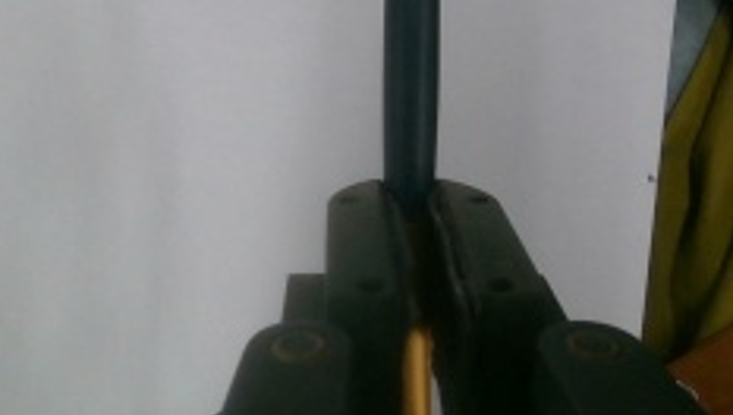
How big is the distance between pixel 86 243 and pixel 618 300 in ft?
0.480

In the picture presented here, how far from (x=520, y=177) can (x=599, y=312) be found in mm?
45

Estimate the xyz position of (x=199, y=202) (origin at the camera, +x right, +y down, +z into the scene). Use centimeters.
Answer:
(-4.3, -0.1, 17.4)

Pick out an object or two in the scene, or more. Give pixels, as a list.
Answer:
- slim dark brush handle [410, 7]

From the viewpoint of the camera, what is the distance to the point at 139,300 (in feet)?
0.555

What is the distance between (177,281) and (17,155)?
5.0cm

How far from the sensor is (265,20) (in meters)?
0.182

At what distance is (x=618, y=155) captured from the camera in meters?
0.202

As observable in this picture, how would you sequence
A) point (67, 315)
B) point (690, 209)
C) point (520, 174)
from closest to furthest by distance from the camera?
point (67, 315), point (520, 174), point (690, 209)

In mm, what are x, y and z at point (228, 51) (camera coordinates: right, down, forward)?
(-37, -41, 179)

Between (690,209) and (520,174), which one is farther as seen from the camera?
(690,209)

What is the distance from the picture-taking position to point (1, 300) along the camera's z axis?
0.162m

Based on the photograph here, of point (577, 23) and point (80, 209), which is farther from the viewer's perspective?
point (577, 23)

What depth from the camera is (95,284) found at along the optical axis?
167 millimetres

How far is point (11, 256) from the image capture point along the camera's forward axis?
163 mm

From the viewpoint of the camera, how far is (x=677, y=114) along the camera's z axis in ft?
0.914

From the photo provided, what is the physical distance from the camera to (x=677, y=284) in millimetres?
276

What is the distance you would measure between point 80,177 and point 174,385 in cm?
5.7
